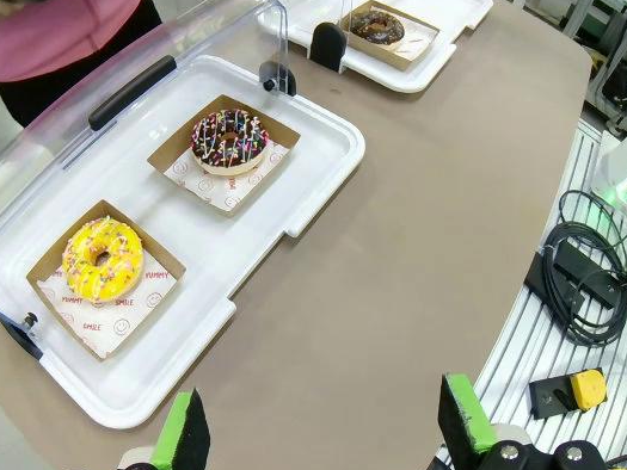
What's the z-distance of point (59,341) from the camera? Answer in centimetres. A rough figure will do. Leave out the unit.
40

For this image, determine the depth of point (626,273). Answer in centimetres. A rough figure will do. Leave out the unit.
67

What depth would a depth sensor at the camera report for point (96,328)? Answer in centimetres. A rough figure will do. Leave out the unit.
40

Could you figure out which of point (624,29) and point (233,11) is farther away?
point (624,29)

